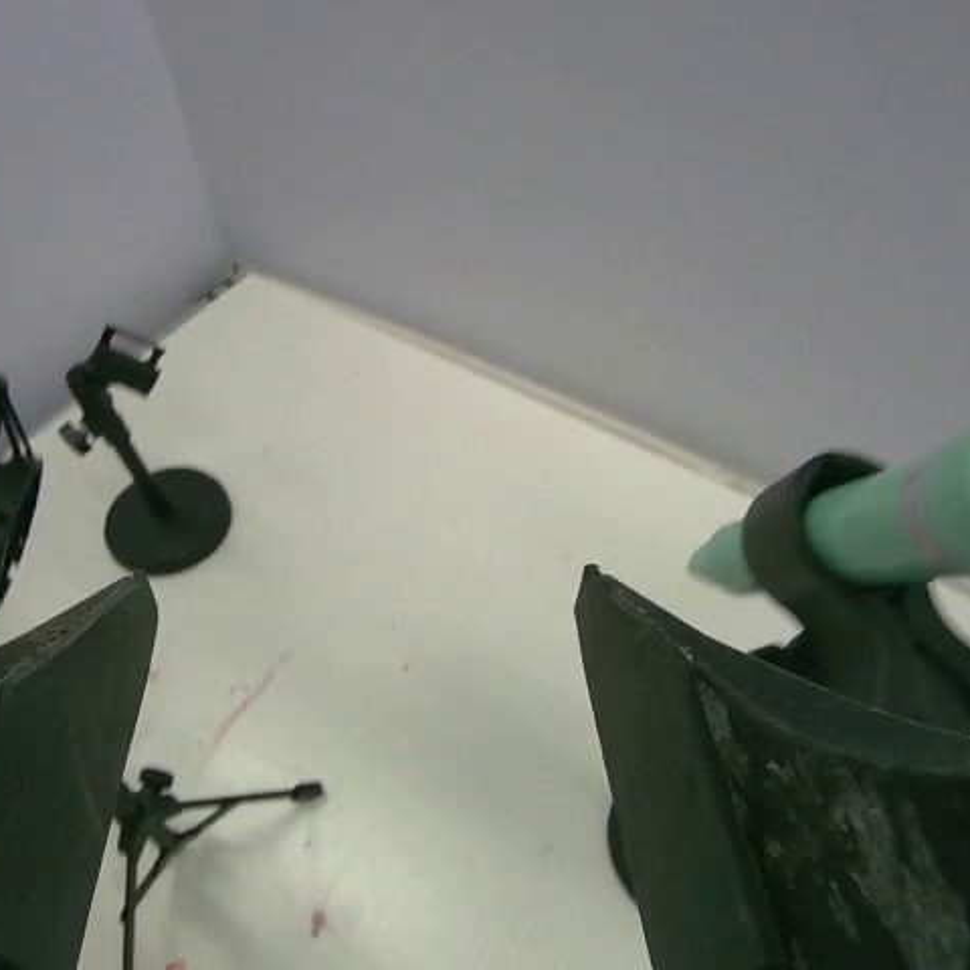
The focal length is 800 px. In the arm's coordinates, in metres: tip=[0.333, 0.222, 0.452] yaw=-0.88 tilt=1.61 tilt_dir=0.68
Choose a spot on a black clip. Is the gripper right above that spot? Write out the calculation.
Black clip: pixel (847, 599)
Spot straight below the gripper: below the picture
Offset right in the picture ≈ 0.142 m
Offset up in the picture ≈ 0.055 m
Picture right, in the arm's axes = (cos(yaw), sin(yaw)) = (cos(-0.88), sin(-0.88)) = (0.637, -0.771)
Picture up, in the arm's axes = (-sin(yaw), cos(yaw)) = (0.771, 0.637)
Move = offset right × picture right + offset up × picture up = 0.142 × (0.637, -0.771) + 0.055 × (0.771, 0.637) = (0.133, -0.074) m
Target = tip + move = (0.333, 0.222) + (0.133, -0.074) = (0.466, 0.148) m
Distance to move = √(0.133² + (-0.074)²) = 0.152 m
Lined up (within 0.02 m)? 0.152 ≥ 0.02, so no
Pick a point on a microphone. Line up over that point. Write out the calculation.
Microphone: pixel (940, 504)
Spot straight below the gripper: below the picture
Offset right in the picture ≈ 0.144 m
Offset up in the picture ≈ 0.047 m
Picture right, in the arm's axes = (cos(yaw), sin(yaw)) = (cos(-0.88), sin(-0.88)) = (0.637, -0.771)
Picture up, in the arm's axes = (-sin(yaw), cos(yaw)) = (0.771, 0.637)
Move = offset right × picture right + offset up × picture up = 0.144 × (0.637, -0.771) + 0.047 × (0.771, 0.637) = (0.128, -0.081) m
Target = tip + move = (0.333, 0.222) + (0.128, -0.081) = (0.461, 0.141) m
Distance to move = √(0.128² + (-0.081)²) = 0.151 m
Lined up already (within 0.02 m)? 0.151 ≥ 0.02, so no
